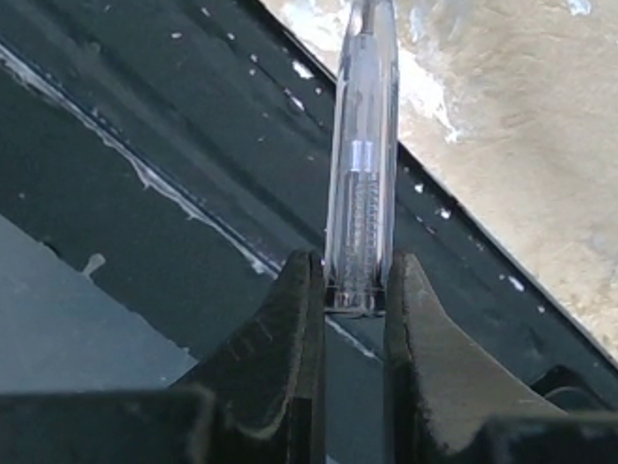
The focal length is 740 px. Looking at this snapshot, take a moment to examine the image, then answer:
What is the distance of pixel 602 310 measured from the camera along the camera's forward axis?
0.280 meters

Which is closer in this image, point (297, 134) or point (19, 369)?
point (297, 134)

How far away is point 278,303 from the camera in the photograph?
0.372 feet

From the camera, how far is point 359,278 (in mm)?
131

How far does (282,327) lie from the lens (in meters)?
0.102

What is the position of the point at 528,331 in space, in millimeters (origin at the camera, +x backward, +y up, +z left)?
(-283, -38, -85)

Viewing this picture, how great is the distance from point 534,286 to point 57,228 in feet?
0.565

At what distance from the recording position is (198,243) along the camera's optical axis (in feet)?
0.849

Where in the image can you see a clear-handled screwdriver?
[359,168]

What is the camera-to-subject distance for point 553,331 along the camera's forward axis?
283 millimetres

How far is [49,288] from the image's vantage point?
27.2cm

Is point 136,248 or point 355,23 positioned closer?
point 355,23

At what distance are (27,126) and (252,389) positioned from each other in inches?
7.14

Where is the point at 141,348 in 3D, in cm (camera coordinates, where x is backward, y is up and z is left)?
(-28.6, -4.3, 6.2)

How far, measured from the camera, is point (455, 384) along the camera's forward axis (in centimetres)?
8.2

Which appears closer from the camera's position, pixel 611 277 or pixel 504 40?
pixel 504 40

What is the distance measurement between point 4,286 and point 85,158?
2.49 inches

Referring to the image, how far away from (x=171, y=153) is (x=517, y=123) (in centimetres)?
11.3
